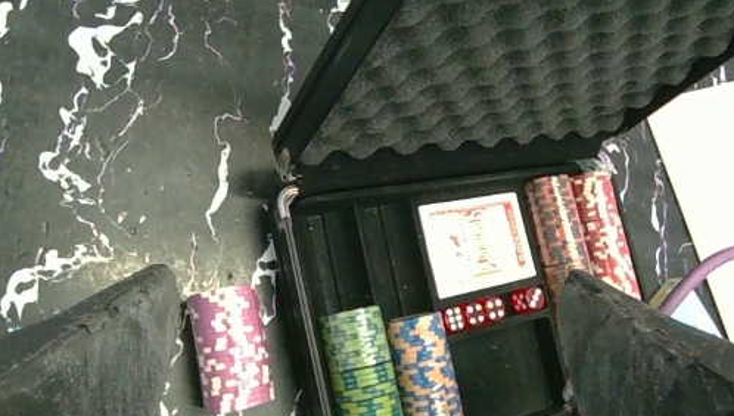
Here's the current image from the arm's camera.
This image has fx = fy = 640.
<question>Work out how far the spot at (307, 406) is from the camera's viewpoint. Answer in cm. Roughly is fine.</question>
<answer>39 cm</answer>
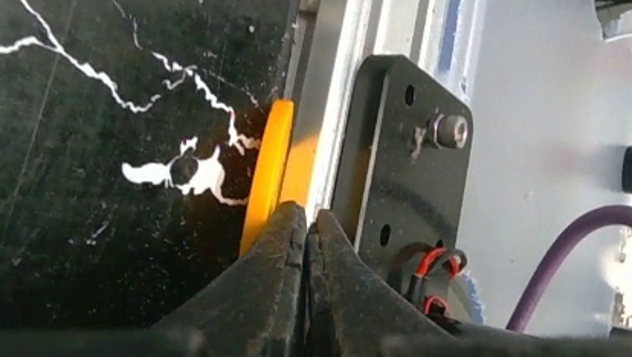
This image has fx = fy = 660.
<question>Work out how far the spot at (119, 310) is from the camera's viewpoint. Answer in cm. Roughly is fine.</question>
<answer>12 cm</answer>
